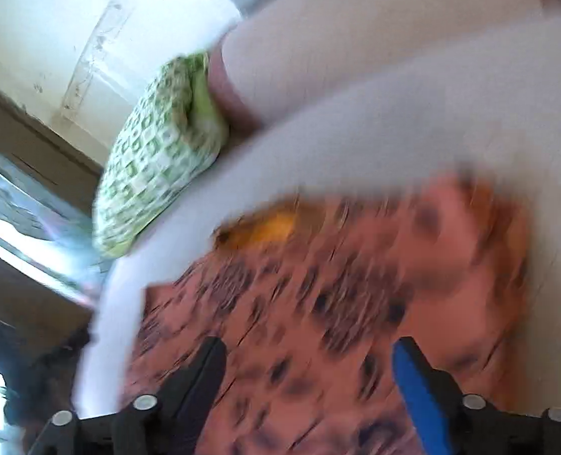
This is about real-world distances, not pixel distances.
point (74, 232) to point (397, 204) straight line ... 1314 mm
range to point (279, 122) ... 614 mm
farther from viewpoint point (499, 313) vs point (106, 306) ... Point (106, 306)
